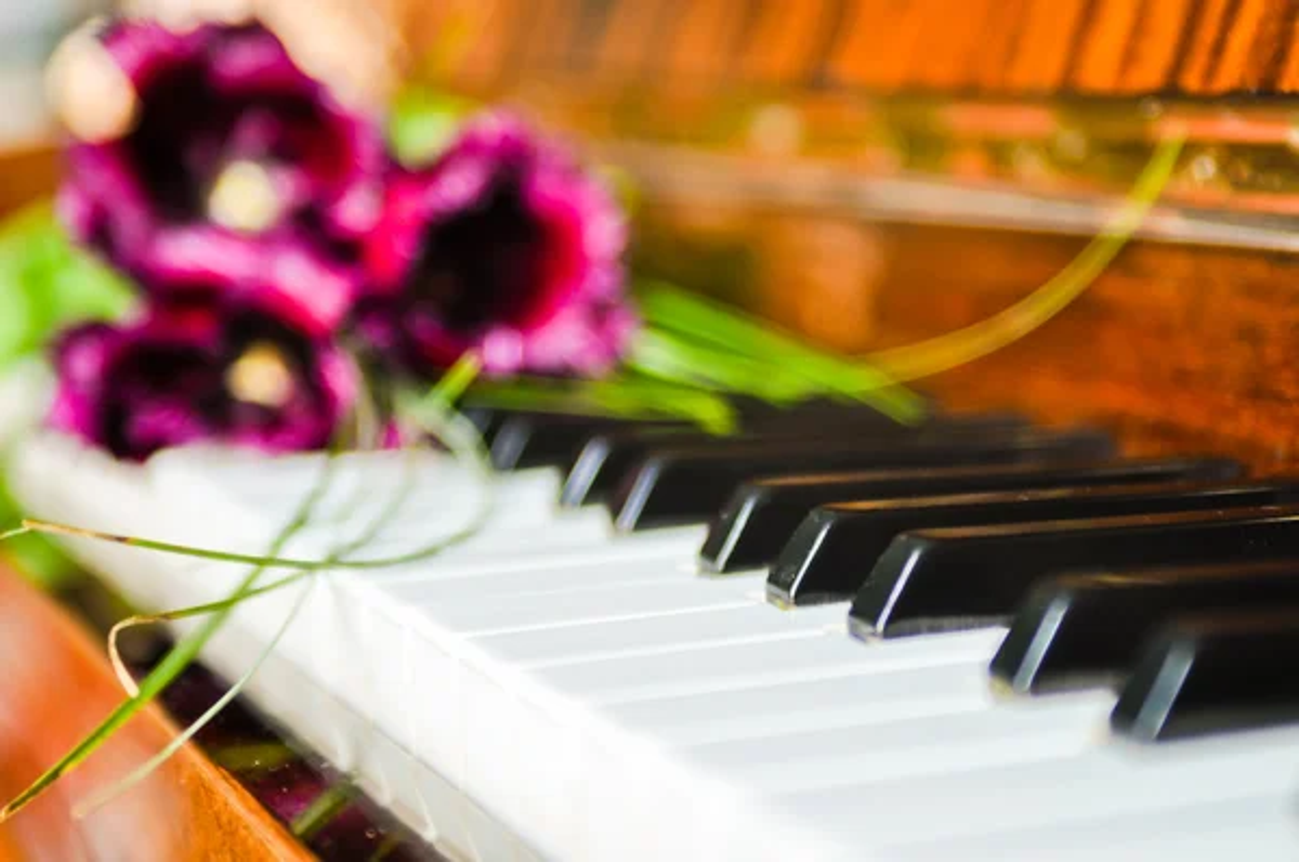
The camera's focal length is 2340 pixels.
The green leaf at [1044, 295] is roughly 0.005m across.
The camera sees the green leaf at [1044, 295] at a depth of 0.422m.
